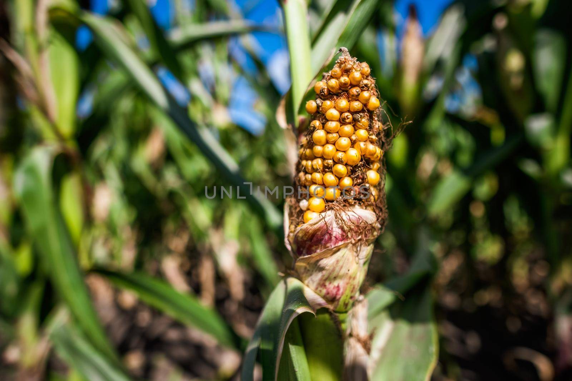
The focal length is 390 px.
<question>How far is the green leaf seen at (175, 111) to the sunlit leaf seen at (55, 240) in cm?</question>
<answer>24.1cm</answer>
